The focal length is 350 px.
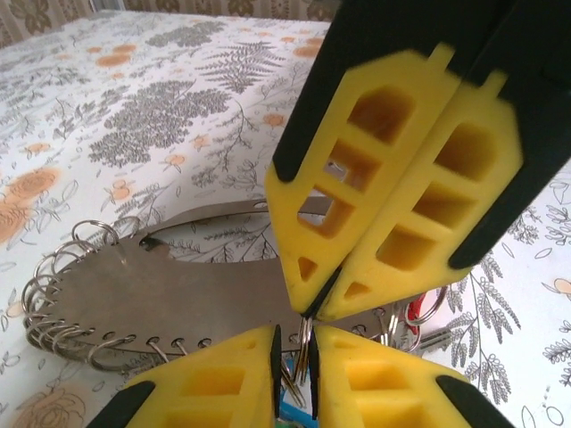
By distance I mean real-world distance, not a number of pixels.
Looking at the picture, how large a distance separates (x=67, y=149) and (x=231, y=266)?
0.189m

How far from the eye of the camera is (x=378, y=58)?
6.3cm

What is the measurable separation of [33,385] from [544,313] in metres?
0.228

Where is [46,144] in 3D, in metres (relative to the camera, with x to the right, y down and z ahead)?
(-0.195, -0.056, 0.277)

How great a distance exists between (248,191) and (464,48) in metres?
0.181

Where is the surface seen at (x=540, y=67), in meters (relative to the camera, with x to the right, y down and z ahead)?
(0.044, -0.026, 0.060)

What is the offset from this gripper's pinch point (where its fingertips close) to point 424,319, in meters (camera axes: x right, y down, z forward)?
(0.060, 0.014, 0.065)

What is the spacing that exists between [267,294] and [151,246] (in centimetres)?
7.7

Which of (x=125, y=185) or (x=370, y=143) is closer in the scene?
(x=370, y=143)

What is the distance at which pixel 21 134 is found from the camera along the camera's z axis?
29.1 centimetres

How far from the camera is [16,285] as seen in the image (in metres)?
0.178

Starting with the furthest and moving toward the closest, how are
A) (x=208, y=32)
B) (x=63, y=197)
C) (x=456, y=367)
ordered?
(x=208, y=32) → (x=63, y=197) → (x=456, y=367)

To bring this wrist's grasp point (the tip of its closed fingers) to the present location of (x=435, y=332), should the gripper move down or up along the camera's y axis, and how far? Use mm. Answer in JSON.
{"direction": "down", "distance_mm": 19}

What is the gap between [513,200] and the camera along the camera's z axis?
7.0 cm

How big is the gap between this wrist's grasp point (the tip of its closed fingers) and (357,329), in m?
0.054

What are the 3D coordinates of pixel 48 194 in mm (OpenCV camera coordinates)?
(-161, -13, 232)

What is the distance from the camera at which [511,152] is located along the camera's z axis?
0.067m

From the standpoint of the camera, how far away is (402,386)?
0.218 ft

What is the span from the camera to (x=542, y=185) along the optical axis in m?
0.068

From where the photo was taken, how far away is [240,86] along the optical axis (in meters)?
0.354

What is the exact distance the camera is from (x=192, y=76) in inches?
14.78

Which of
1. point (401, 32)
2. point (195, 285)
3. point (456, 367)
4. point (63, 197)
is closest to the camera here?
point (401, 32)

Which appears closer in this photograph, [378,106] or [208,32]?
[378,106]

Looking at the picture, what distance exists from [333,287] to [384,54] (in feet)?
0.165

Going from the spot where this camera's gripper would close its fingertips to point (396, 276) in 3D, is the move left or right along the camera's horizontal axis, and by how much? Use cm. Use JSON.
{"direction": "right", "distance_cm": 2.3}

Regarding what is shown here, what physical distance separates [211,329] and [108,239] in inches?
3.70

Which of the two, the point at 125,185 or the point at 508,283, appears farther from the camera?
the point at 125,185
